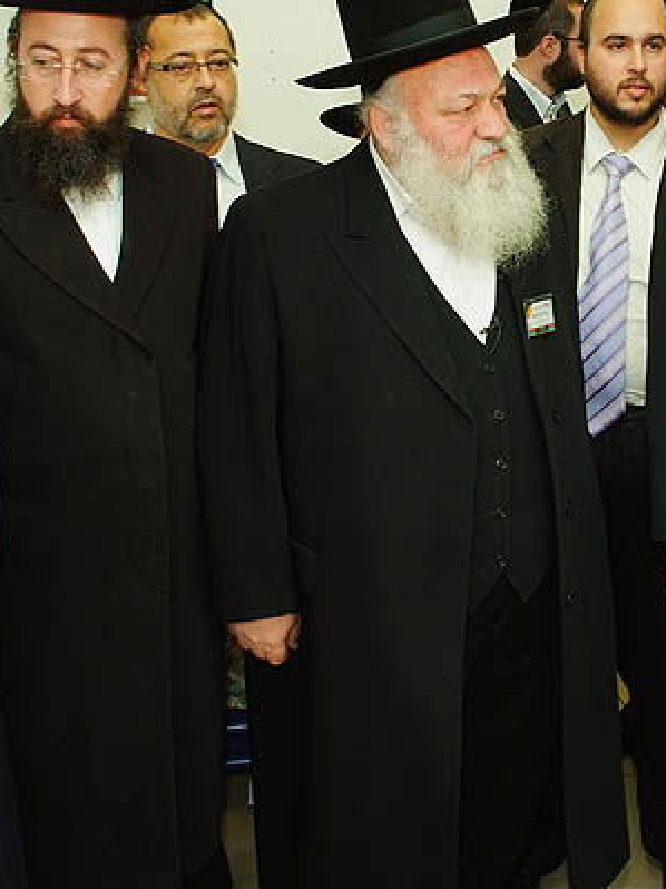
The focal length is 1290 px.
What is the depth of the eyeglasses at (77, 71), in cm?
170.0
